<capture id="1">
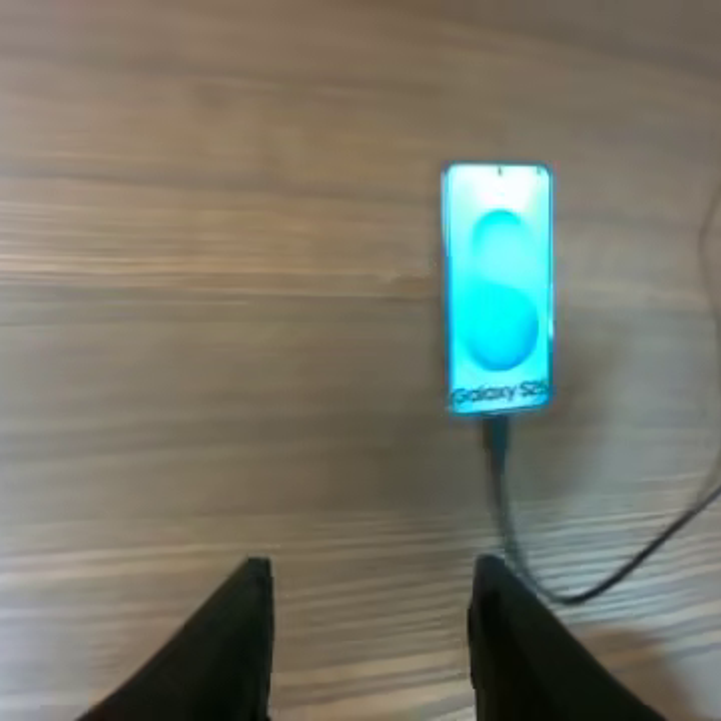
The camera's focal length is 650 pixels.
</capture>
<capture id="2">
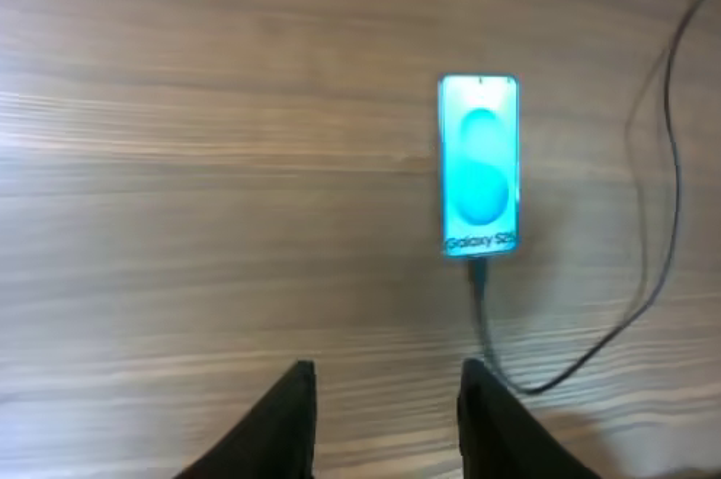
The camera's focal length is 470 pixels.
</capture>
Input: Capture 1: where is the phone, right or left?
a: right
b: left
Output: a
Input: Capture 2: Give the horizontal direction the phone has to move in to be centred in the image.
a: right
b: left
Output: b
